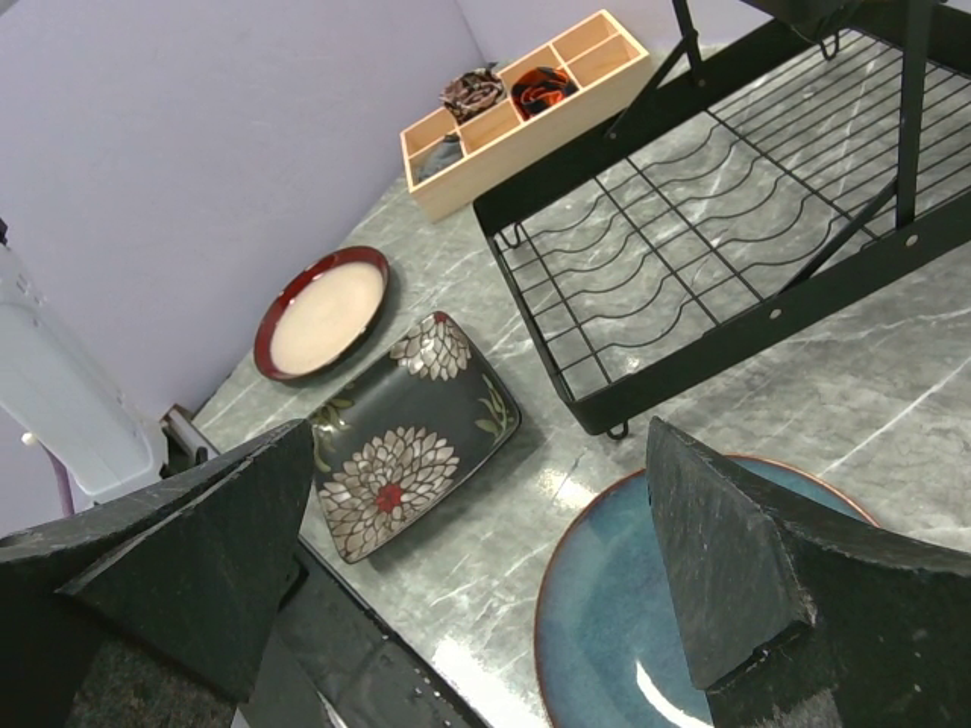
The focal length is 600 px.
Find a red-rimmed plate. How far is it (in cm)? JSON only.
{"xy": [358, 254], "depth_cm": 75.8}
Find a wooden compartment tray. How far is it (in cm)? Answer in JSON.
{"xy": [609, 67], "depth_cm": 70.9}
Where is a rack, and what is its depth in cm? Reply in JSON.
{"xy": [769, 185], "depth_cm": 52.8}
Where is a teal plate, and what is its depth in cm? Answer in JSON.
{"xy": [612, 668], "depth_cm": 35.8}
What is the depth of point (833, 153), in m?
0.517
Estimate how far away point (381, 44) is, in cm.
84.2
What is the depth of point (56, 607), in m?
0.065
